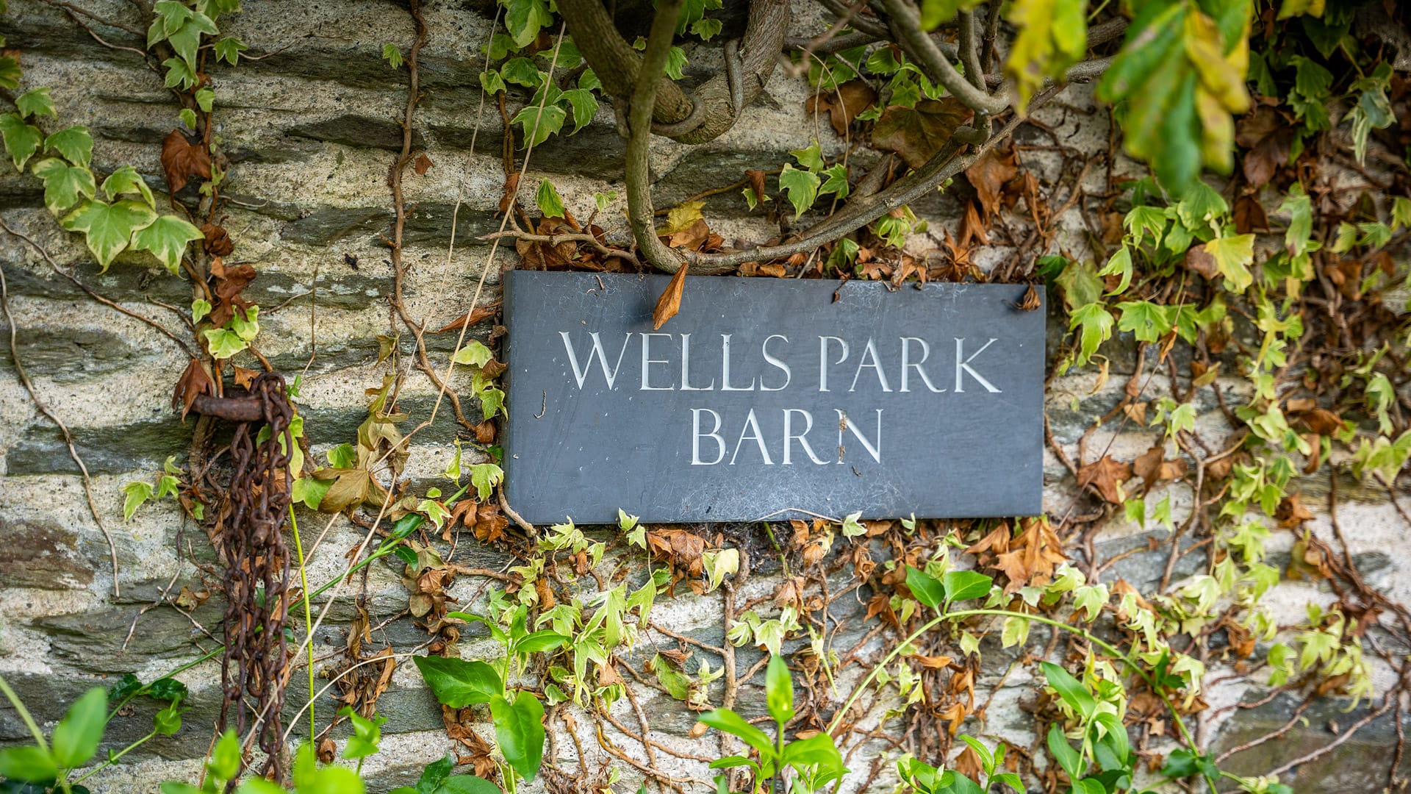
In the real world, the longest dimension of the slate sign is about 42.2 cm.
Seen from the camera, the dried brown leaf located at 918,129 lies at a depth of 80.3 cm.
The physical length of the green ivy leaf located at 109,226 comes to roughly 6.2 cm.
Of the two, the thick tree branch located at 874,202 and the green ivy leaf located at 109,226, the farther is the thick tree branch.
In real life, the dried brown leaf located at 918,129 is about 8.3 cm long.
